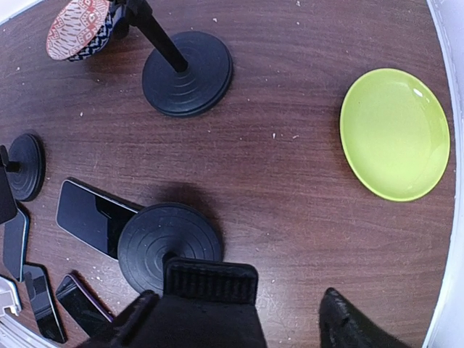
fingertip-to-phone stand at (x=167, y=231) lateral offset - left by 2.9 in
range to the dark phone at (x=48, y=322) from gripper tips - 17.2 in
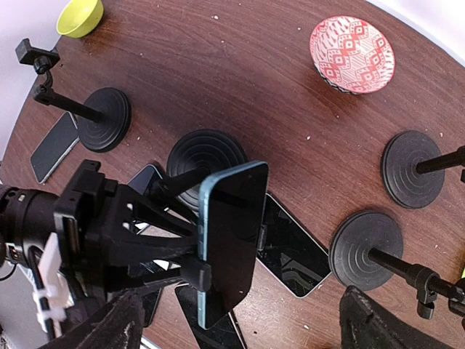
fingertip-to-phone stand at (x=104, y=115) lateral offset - left by 8.5 in
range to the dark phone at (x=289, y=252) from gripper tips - 9.1 in
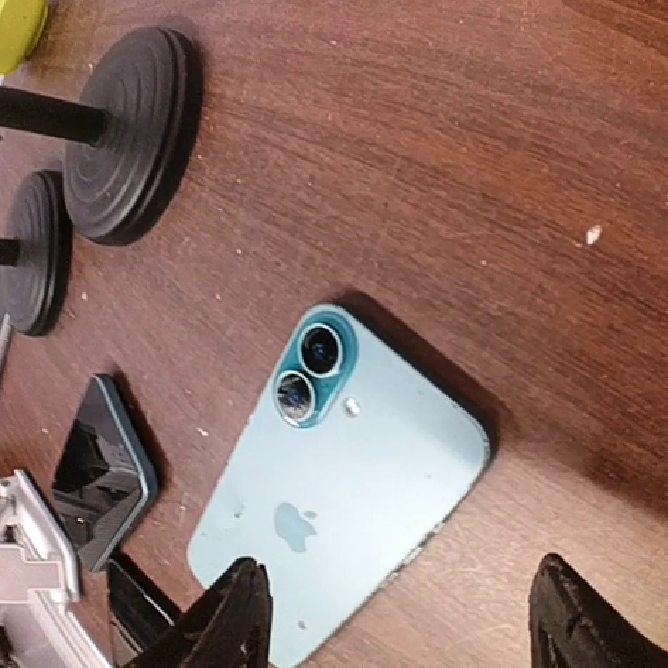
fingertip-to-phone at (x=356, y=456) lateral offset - left by 0.5 in
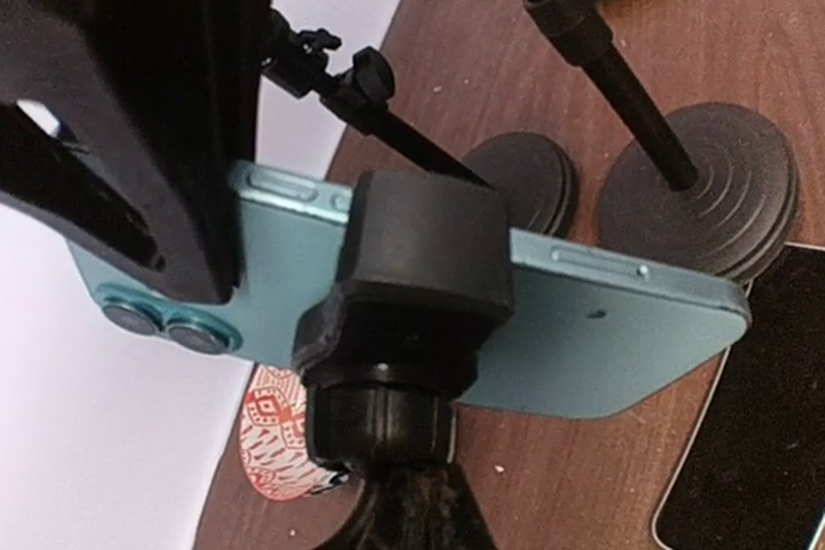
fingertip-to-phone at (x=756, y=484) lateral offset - right by 5.3 in
